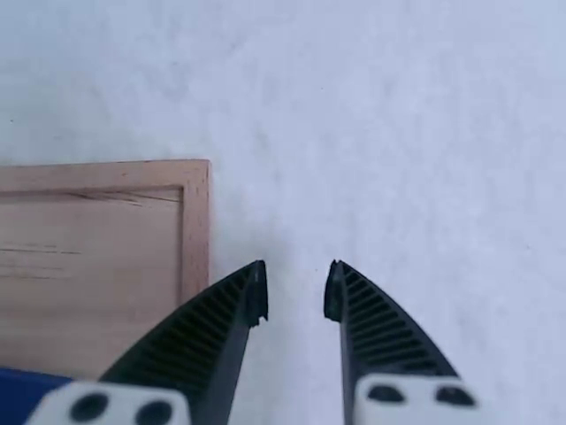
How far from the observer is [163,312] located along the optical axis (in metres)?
0.148

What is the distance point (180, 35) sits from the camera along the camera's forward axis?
15.6 cm

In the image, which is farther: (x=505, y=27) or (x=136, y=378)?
(x=505, y=27)

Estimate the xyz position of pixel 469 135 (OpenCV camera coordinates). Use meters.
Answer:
(0.069, -0.030, 0.156)

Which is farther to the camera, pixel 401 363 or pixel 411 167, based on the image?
pixel 411 167

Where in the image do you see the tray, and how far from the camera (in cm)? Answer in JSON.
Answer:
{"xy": [195, 230], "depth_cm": 14.6}

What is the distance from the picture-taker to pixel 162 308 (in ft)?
0.485

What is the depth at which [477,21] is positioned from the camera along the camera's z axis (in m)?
0.159

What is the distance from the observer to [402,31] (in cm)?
15.8

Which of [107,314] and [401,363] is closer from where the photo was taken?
[401,363]

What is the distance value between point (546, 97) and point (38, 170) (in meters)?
0.195

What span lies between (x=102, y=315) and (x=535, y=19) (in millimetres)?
204

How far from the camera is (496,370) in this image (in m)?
0.151

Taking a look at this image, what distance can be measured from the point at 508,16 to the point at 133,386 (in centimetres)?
18.2

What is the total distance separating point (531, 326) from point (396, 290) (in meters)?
0.053

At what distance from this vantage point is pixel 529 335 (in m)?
0.152

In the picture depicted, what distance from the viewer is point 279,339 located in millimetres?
151

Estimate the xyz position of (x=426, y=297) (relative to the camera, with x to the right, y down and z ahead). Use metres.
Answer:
(0.051, 0.032, 0.152)
